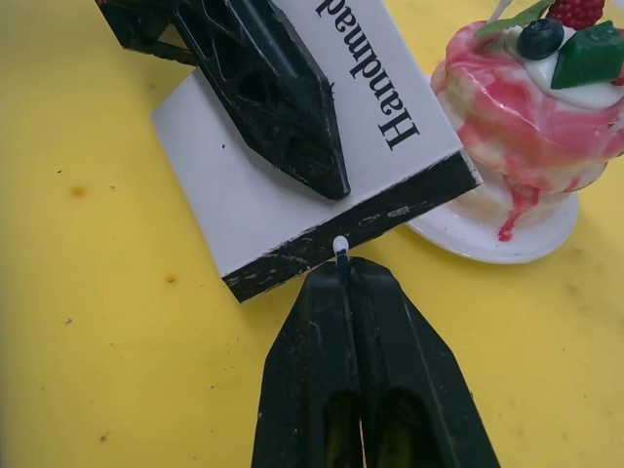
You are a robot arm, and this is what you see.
How long do you think the black striking strip at (447, 179) is in centimeters? 8.2
Let me know the depth of the black striking strip at (447, 179). In centimeters, please. 9.8
